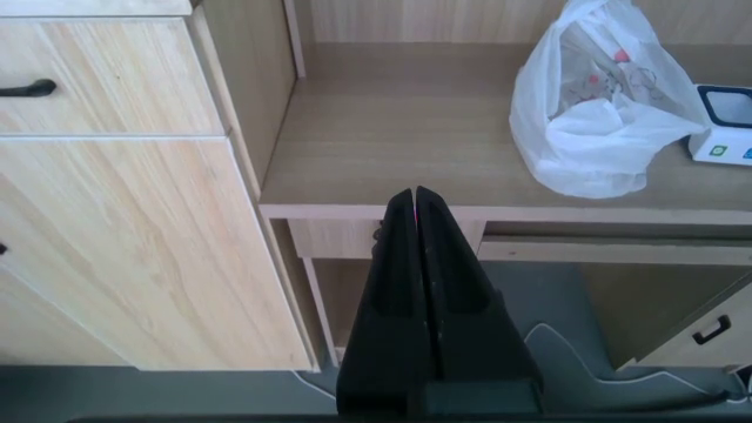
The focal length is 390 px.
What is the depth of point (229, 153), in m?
0.423
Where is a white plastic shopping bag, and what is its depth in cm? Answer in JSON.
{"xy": [605, 100], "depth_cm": 46.2}
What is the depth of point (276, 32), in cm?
55.9
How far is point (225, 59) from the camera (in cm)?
37.8
